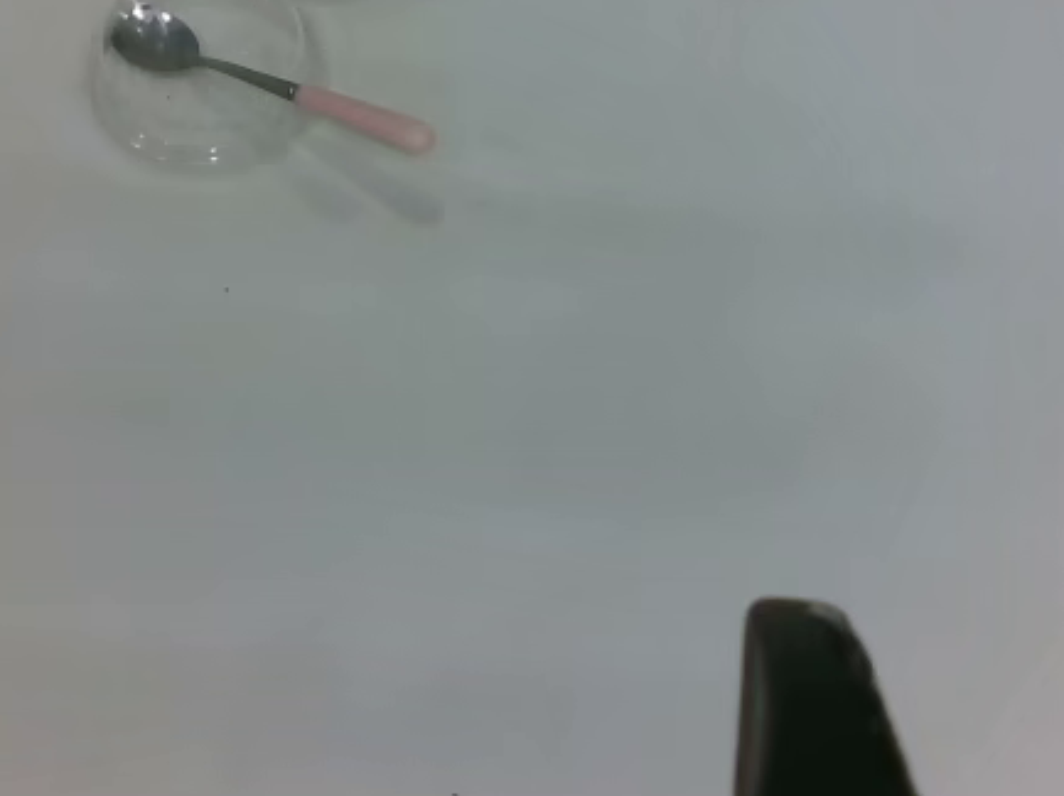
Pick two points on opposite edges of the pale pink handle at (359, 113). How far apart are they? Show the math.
Actual size ≈ 5.5 cm
Opposite edges: (298, 89), (433, 143)
Size in pixels = √((433 - 298)² + (143 - 89)²) = 145 px
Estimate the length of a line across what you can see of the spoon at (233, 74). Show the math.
Actual size ≈ 12.8 cm
Opposite edges: (112, 22), (419, 154)
Size in pixels = √((419 - 112)² + (154 - 22)²) = 334 px
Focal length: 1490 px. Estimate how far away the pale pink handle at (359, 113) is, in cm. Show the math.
Depth = focal length × actual size / size in pixels = 1490 × 5.5 / 145 = 56.5 cm
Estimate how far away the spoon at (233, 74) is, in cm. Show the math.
Depth = focal length × actual size / size in pixels = 1490 × 12.8 / 334 = 57.1 cm
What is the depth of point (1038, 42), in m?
0.579
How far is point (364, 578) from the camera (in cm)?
46.8
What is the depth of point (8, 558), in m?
0.466
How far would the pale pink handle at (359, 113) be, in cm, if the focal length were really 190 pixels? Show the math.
Depth = focal length × actual size / size in pixels = 190 × 5.5 / 145 = 7.2 cm
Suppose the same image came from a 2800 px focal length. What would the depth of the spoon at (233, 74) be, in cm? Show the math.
Depth = focal length × actual size / size in pixels = 2800 × 12.8 / 334 = 107.3 cm
